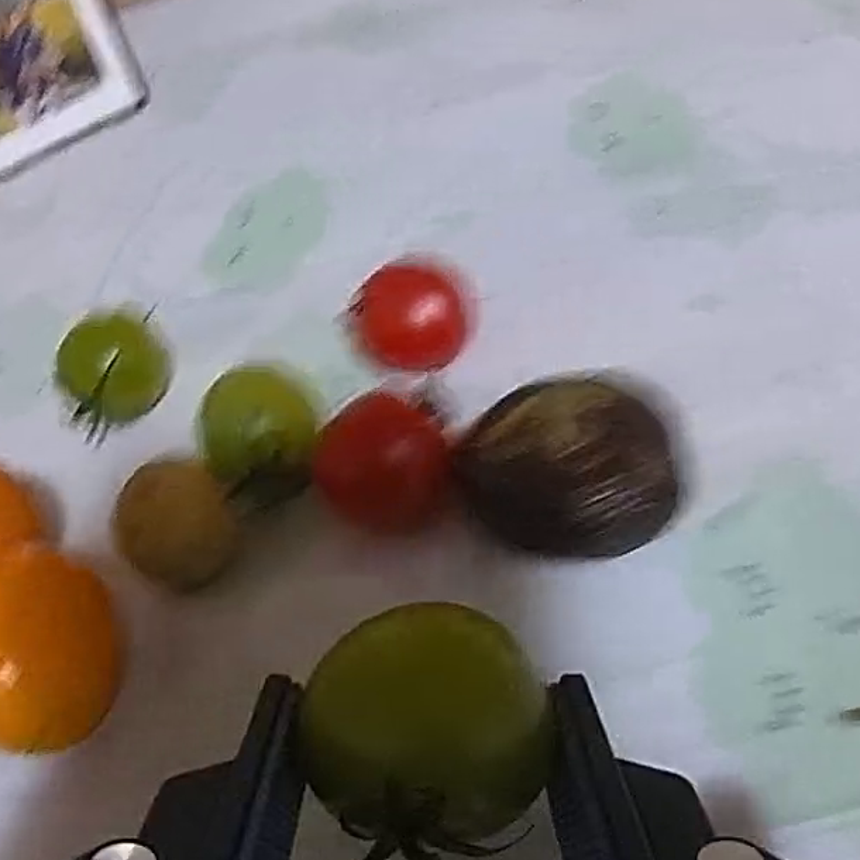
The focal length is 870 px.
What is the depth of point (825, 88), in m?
0.25
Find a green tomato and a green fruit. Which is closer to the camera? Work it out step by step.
Green tomato: at (110, 367), depth ≈ 20.7 cm
Green fruit: at (423, 729), depth ≈ 10.5 cm
Comparison: 10.5 < 20.7
Closer: green fruit
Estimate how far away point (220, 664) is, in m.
0.16
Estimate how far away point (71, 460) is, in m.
0.22
